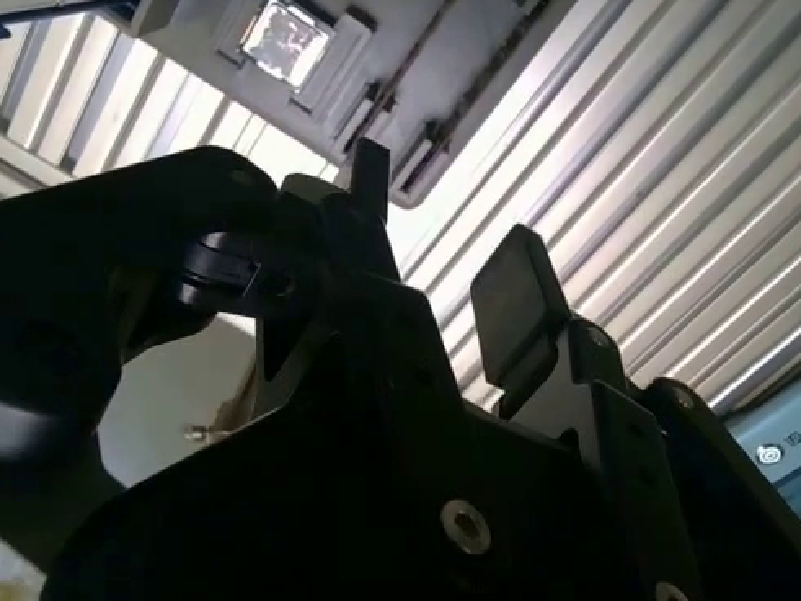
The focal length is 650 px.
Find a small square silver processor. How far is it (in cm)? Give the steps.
Pixel: (284, 40)
Endpoints: (255, 21), (317, 63)
Apparent size = sqrt((317 - 255)^2 + (63 - 21)^2) = 75 px
True size ≈ 3.5 cm
Distance from the camera = focal length * true size / apparent size = 650 * 3.5 / 75 = 30.3 cm
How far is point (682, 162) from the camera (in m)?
0.350
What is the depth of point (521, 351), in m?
0.127
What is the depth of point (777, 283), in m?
0.381
